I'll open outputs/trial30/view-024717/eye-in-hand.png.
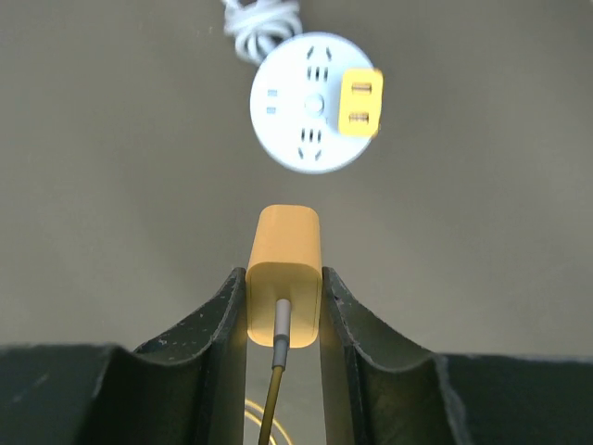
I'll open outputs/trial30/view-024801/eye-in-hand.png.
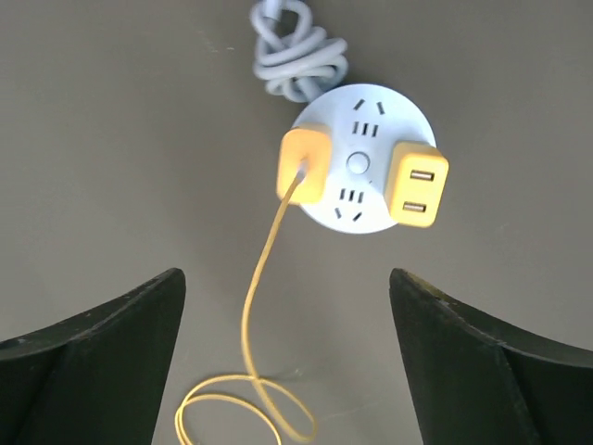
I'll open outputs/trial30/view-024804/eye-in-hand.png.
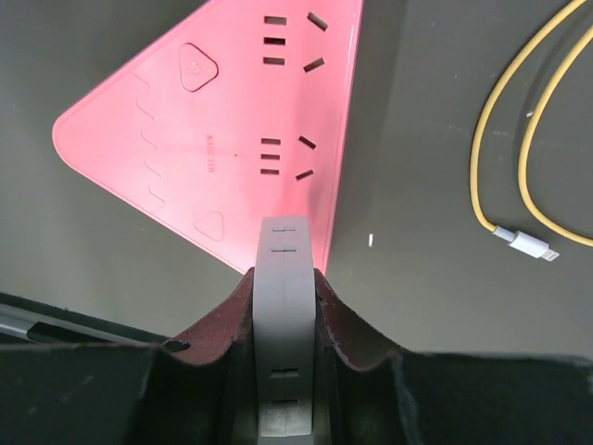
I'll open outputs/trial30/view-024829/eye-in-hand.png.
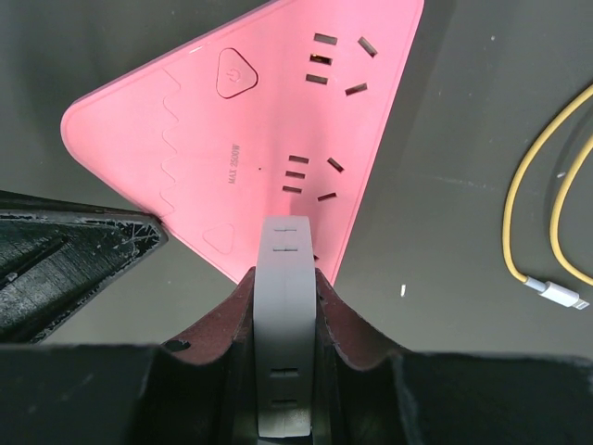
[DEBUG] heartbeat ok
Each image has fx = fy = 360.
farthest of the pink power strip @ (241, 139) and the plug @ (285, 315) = pink power strip
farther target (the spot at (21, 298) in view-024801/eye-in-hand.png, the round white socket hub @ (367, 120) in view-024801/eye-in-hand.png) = spot at (21, 298) in view-024801/eye-in-hand.png
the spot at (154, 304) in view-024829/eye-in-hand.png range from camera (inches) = 9.1
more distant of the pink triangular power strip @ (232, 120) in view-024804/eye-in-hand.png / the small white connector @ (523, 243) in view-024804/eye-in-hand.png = small white connector
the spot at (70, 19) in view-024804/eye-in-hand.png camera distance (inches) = 6.6
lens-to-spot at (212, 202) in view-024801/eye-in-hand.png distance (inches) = 12.1
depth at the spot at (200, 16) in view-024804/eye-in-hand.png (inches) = 4.7
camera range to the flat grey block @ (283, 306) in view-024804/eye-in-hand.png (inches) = 3.8
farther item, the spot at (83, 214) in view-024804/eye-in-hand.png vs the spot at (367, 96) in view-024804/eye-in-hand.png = spot at (83, 214) in view-024804/eye-in-hand.png
